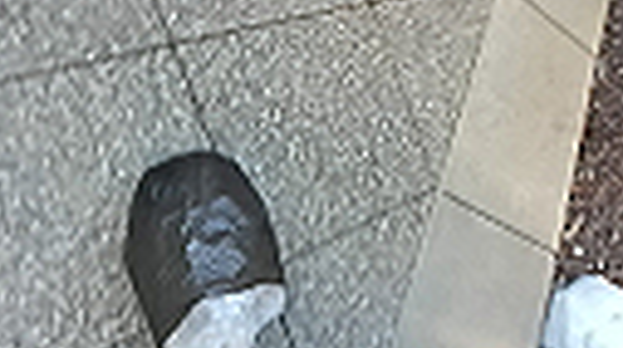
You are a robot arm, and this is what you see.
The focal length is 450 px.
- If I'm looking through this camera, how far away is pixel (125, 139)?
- Roughly 0.947 m.
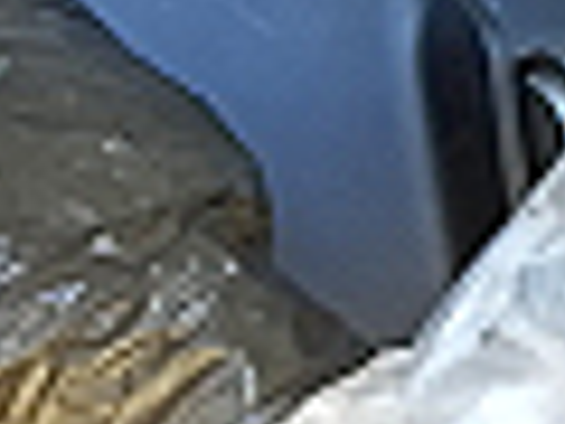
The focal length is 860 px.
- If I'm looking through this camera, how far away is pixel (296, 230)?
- Roughly 0.405 m.
